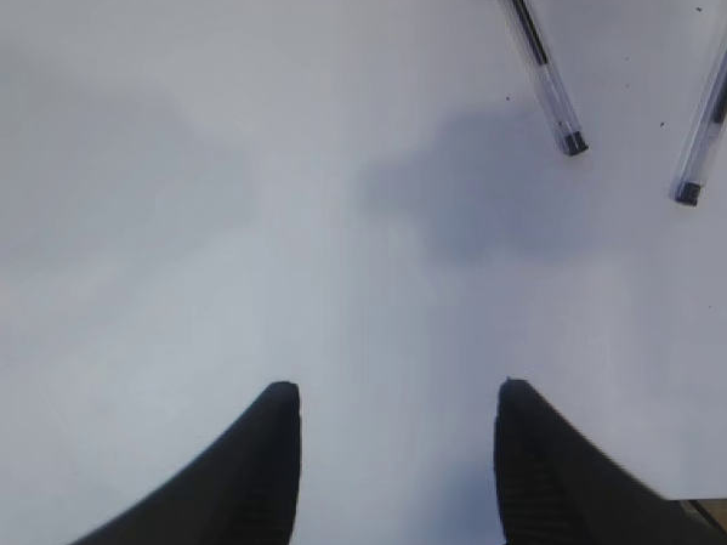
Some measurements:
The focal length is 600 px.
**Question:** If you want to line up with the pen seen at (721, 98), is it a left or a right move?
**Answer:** right

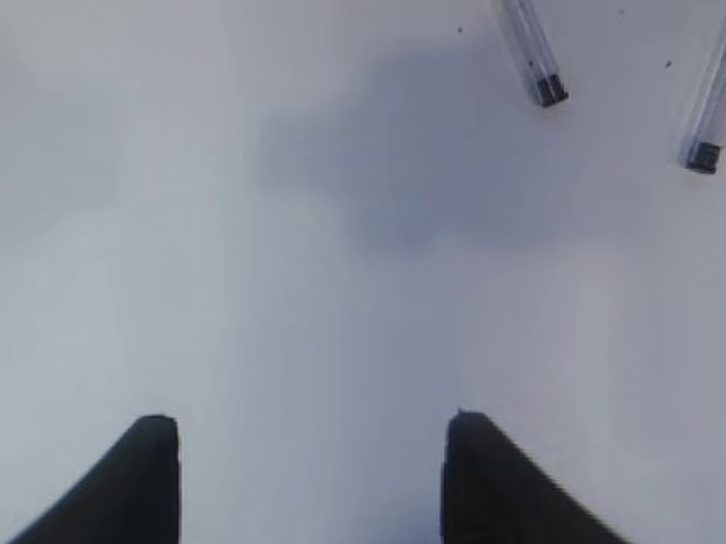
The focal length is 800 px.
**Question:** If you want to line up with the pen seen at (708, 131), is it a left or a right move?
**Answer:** right

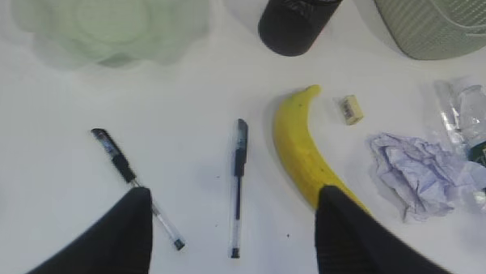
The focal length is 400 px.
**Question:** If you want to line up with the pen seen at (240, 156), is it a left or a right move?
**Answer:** right

